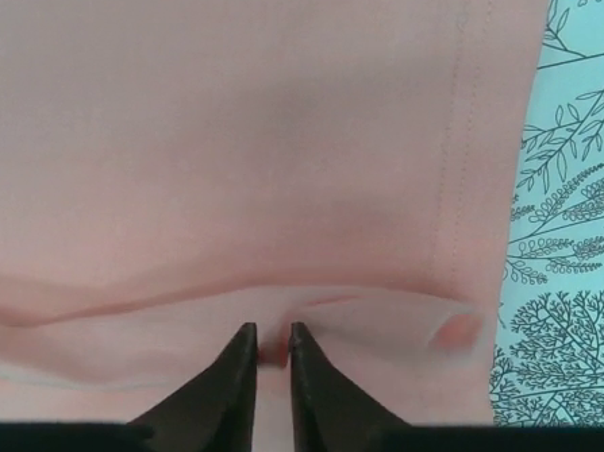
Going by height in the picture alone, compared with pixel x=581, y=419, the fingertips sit higher.
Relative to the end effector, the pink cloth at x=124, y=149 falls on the left.
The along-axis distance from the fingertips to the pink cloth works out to 79 mm.
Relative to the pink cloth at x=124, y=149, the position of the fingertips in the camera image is lower.
